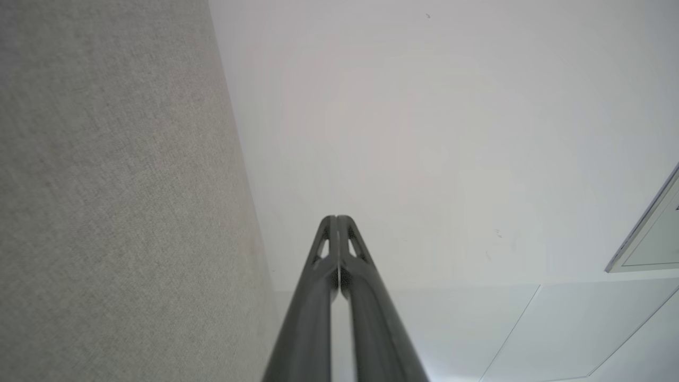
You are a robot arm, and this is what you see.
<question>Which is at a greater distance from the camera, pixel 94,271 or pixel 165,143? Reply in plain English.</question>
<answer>It's pixel 165,143.</answer>
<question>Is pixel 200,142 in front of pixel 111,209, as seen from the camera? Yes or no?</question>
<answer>No</answer>
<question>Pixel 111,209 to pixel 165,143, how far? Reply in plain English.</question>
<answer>They're about 7.5 cm apart.</answer>
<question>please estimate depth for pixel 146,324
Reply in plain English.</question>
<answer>19.4 cm or so.</answer>
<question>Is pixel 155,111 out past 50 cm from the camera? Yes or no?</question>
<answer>No</answer>
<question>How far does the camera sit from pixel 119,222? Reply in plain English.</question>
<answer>Roughly 17.4 cm.</answer>
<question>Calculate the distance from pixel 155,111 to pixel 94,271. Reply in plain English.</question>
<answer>It's about 12.7 cm.</answer>
